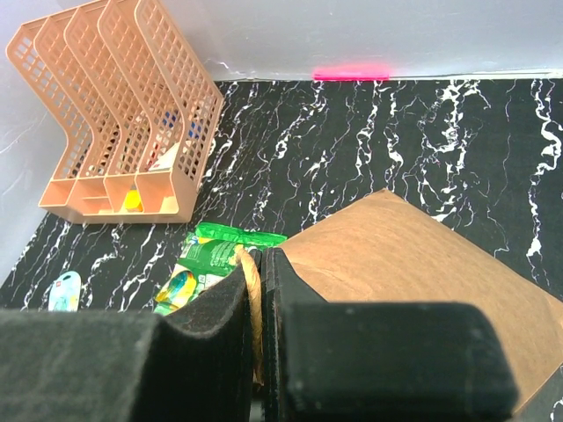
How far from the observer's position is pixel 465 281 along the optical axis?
30.0 centimetres

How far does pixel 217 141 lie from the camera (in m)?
0.745

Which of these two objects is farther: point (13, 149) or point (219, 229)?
point (13, 149)

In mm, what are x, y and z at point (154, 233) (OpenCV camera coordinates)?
(-255, 38, 689)

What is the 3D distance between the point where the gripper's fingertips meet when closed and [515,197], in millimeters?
482

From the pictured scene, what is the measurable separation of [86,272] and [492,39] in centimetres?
85.8

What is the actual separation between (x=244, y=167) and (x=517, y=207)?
46.2 cm

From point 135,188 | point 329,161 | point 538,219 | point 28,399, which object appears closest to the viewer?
point 28,399

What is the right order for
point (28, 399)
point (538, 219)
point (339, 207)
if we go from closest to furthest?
point (28, 399) < point (538, 219) < point (339, 207)

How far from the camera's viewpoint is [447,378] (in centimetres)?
2.9

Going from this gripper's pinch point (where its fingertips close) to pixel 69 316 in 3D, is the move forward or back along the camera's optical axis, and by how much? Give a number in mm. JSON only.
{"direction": "back", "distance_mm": 116}

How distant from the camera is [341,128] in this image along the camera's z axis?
647 millimetres

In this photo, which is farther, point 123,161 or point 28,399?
point 123,161

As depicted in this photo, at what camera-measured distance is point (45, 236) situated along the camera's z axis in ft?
2.625

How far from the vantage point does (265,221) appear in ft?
2.009

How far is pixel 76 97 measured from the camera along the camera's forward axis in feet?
2.322

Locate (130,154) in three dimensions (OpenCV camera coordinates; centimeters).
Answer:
(-33.1, -13.1, 75.2)

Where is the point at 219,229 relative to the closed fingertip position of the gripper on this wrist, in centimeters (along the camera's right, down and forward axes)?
(-10.6, 1.0, 48.2)

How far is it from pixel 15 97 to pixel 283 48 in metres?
0.608

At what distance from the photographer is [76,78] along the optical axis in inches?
27.73

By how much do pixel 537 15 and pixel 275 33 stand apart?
0.436 metres

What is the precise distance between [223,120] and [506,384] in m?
0.789

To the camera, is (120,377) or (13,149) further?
(13,149)

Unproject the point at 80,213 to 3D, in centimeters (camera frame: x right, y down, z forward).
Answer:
(-41.8, -0.2, 71.2)

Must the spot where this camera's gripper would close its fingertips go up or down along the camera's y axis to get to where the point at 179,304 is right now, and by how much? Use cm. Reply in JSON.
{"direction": "down", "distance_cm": 13.1}

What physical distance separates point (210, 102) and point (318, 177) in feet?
1.025

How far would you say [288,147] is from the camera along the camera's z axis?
2.203 ft
